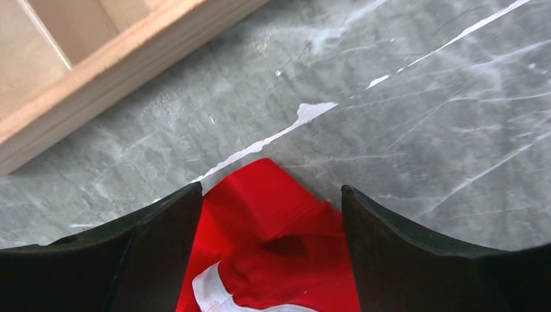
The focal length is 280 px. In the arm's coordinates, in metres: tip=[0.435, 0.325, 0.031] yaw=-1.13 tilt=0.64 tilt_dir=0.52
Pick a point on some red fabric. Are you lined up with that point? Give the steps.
Red fabric: at (273, 241)
Spot straight below the gripper: (269, 190)
Gap right in the image ≈ 0.004 m
Gap up in the image ≈ -0.020 m
Image right, in the arm's axes = (cos(yaw), sin(yaw)) = (cos(-1.13), sin(-1.13)) = (0.427, -0.904)
Image up, in the arm's axes = (-sin(yaw), cos(yaw)) = (0.904, 0.427)
Move = gap right · image right + gap up · image up = 0.004 · (0.427, -0.904) + (-0.020) · (0.904, 0.427) = (-0.016, -0.012) m
Target = tip + move = (0.435, 0.325) + (-0.016, -0.012) = (0.419, 0.313) m
Length of the move = √((-0.016)² + (-0.012)²) = 0.02000 m
Lined up (within 0.02 m)? 0.02000 ≥ 0.02, so no
